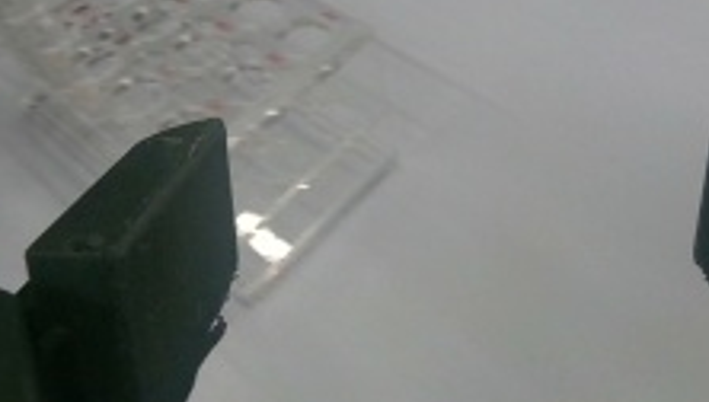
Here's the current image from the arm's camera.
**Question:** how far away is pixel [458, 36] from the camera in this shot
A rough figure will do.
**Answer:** Approx. 12 inches

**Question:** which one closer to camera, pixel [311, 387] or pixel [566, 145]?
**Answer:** Pixel [311, 387]

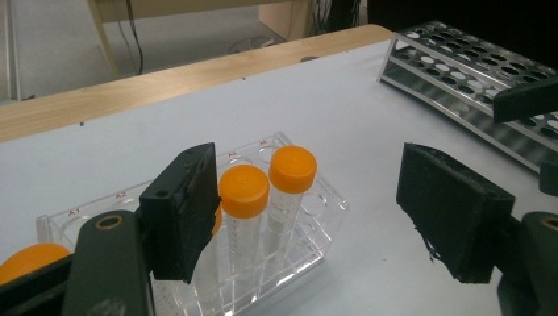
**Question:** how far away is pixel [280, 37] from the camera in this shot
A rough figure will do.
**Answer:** Approx. 83 inches

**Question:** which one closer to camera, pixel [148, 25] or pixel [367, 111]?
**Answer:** Pixel [367, 111]

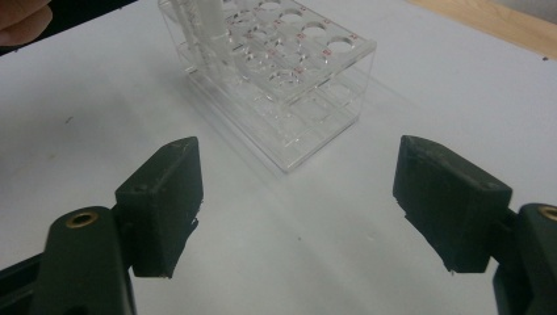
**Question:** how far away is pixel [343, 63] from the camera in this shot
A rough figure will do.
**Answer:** Approx. 7 inches

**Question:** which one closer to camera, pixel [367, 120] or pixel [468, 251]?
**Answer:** Pixel [468, 251]

